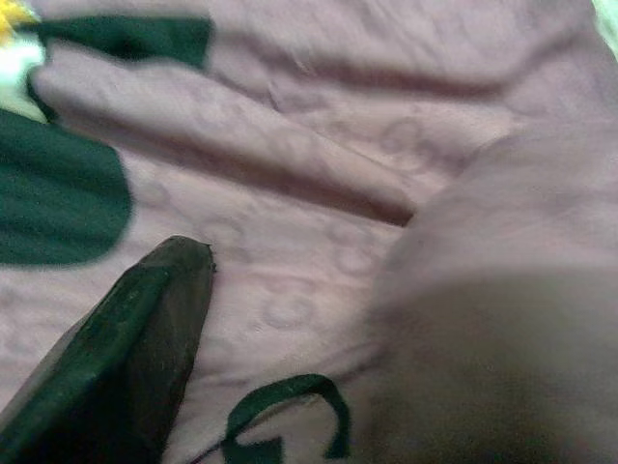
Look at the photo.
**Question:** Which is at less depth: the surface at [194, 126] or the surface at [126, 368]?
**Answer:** surface at [126, 368]

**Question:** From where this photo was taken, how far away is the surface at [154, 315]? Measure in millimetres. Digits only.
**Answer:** 68

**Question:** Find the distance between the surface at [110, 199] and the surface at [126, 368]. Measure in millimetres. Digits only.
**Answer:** 52

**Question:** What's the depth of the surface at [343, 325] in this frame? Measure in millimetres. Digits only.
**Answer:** 93

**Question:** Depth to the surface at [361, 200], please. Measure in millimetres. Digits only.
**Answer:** 115

